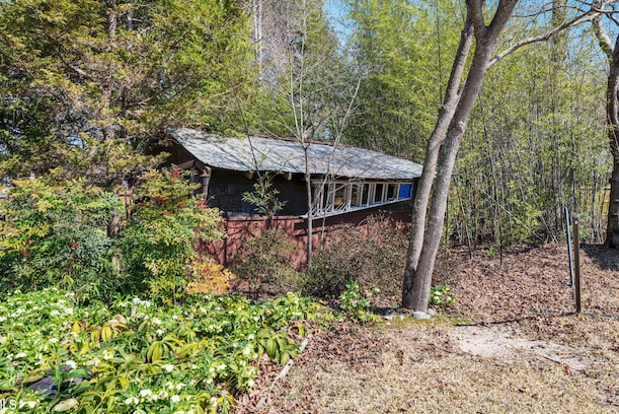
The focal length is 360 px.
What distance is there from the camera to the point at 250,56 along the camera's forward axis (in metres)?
7.17

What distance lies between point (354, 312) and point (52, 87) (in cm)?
523

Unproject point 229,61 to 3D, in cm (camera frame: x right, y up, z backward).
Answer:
(-147, 267, -656)

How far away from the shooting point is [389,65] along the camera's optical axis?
9429 millimetres

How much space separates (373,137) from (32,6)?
32.2ft

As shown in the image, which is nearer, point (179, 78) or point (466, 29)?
point (466, 29)

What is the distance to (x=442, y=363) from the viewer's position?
307cm

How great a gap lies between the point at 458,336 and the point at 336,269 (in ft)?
5.36

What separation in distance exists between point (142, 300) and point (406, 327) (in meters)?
2.73

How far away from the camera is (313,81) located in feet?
23.9

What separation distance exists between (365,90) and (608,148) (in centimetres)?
616

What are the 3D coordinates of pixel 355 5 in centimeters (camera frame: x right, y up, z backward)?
(123, 542, -963)

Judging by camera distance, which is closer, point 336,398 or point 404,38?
point 336,398

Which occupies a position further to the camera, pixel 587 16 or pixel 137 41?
pixel 137 41

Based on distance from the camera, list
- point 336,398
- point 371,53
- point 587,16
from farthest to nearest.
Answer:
point 371,53
point 587,16
point 336,398

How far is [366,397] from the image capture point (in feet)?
8.43

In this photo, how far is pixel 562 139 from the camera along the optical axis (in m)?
6.69

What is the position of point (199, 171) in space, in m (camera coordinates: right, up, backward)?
(-1.98, 0.63, -6.39)

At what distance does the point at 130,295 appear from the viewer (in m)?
3.49

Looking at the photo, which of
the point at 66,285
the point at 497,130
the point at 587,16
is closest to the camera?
the point at 66,285

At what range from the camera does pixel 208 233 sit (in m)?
4.34

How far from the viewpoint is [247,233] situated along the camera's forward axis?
5956 mm

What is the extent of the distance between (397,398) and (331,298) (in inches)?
83.7
